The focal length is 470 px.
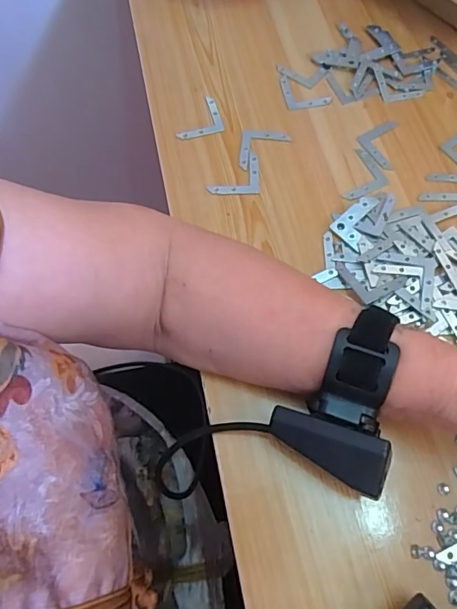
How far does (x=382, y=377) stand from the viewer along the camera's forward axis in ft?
0.817

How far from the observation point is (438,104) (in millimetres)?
419

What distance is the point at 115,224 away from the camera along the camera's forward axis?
0.274 metres

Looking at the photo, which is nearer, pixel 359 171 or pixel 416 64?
pixel 359 171

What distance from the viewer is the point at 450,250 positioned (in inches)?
13.65

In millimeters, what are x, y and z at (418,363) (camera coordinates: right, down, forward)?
(101, 30, 242)

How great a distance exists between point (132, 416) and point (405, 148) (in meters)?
0.356

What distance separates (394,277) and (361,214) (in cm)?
6.0

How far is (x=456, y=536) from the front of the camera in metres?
0.278

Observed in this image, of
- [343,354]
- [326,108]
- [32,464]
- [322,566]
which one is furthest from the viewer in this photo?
[326,108]

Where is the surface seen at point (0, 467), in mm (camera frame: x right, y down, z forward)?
(-82, 59, 194)

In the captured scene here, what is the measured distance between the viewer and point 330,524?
29.0 cm

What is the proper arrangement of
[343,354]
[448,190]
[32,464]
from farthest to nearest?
[448,190]
[343,354]
[32,464]

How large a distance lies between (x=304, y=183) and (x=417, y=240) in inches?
4.14

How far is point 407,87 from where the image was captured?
424mm

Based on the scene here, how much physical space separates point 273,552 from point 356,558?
0.158 ft

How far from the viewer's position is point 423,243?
35.1 centimetres

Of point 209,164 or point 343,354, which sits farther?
point 209,164

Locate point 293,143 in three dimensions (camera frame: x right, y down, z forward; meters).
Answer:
(0.059, -0.144, 0.405)

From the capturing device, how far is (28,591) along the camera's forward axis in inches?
7.55

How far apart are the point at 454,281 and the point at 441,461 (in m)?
0.128

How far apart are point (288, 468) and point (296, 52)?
37.9cm

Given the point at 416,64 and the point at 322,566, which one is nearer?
the point at 322,566
